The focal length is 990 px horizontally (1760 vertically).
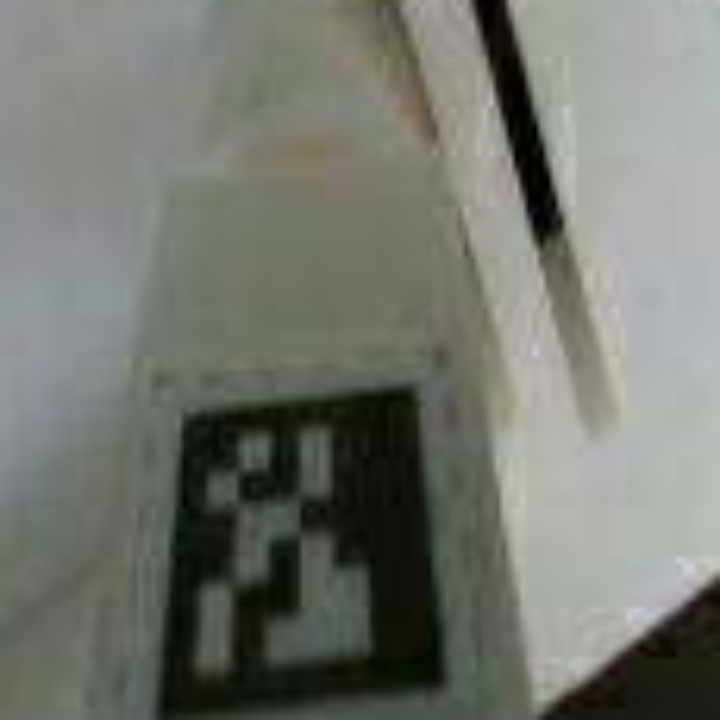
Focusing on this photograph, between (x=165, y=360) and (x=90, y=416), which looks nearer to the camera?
(x=165, y=360)

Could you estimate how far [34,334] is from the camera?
14.4cm

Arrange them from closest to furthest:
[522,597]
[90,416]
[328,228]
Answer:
[328,228] < [522,597] < [90,416]

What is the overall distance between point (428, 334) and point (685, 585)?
0.189ft

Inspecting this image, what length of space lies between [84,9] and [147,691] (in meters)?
0.076

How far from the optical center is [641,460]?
0.122m

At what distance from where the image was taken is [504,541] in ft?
0.243

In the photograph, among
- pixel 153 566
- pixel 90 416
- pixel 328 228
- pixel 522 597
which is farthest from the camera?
pixel 90 416

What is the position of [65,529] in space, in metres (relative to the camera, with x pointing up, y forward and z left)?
(-0.015, 0.154, 0.046)

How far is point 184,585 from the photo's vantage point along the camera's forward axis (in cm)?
7.3

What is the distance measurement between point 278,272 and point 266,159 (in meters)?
0.016

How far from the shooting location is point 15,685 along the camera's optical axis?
15.0cm

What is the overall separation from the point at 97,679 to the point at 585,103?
64 mm

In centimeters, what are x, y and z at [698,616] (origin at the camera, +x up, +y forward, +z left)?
(-2.4, 16.9, -5.7)

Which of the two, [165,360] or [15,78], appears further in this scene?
[15,78]

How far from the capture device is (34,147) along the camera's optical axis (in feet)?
0.444

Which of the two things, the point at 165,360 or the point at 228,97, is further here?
the point at 228,97

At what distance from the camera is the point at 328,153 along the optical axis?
106 millimetres

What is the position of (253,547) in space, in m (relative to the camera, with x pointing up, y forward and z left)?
(-0.008, 0.075, 0.008)

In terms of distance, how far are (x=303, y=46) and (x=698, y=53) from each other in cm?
4.3

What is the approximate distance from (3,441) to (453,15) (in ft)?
0.271

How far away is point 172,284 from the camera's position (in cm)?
9.3

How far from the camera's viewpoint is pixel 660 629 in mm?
169
